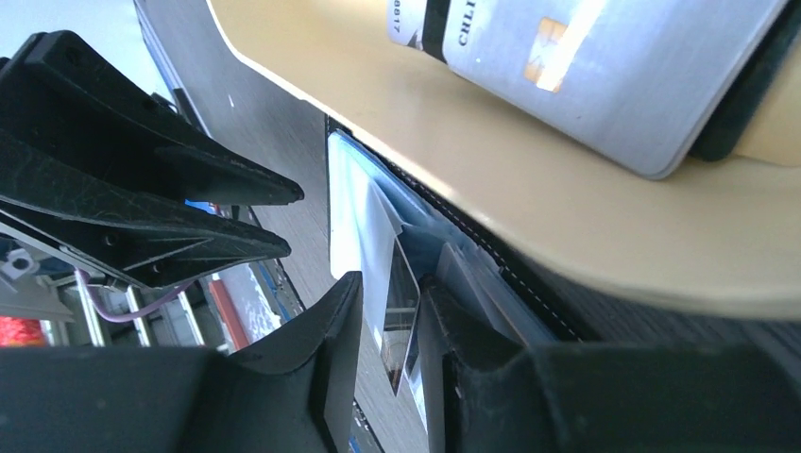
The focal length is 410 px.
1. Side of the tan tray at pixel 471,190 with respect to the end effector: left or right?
right
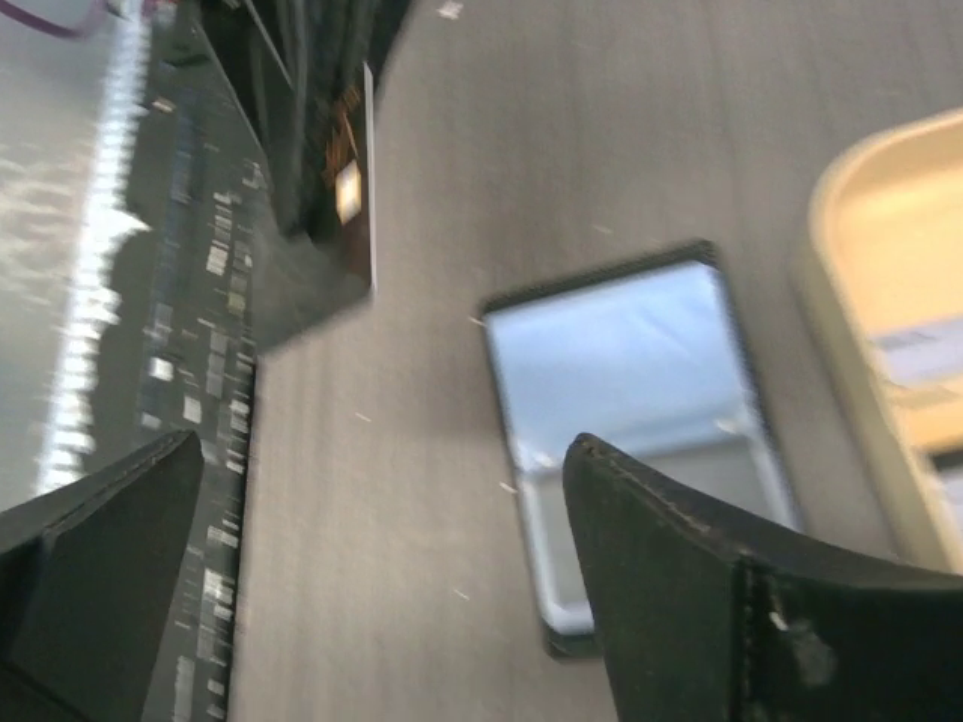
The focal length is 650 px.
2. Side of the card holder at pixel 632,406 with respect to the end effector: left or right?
right
